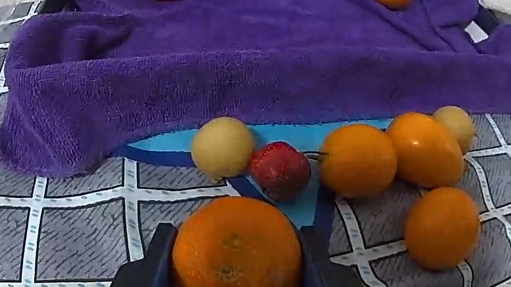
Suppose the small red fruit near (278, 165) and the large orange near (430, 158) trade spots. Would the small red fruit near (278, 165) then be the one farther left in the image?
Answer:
no
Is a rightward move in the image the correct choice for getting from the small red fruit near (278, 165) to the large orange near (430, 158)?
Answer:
yes
